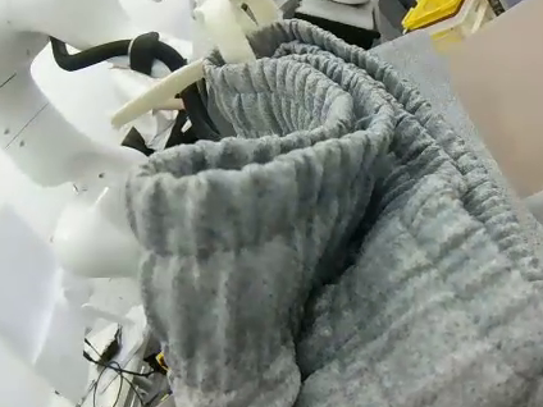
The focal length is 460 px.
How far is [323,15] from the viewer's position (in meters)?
0.26

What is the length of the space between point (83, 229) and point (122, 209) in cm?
7.5

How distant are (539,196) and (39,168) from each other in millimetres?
699

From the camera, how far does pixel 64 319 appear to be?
0.92 meters

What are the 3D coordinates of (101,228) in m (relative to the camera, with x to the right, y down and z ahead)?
(-0.260, 0.037, 0.678)

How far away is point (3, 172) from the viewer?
2.76 m

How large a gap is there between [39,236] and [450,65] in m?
1.13

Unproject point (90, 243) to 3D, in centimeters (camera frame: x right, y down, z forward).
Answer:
(-27.4, 5.9, 66.3)

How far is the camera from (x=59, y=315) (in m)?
0.91

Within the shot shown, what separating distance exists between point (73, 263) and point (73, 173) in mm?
154

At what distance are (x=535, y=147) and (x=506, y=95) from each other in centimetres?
11.6

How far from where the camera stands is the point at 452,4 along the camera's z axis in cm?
146.9

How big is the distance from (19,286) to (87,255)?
1.323ft

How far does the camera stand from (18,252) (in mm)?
1028

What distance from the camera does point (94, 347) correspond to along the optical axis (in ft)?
3.56

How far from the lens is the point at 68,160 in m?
0.71

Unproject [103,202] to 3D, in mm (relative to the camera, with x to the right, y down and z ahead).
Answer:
(-264, -1, 695)

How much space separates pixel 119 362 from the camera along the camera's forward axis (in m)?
1.01
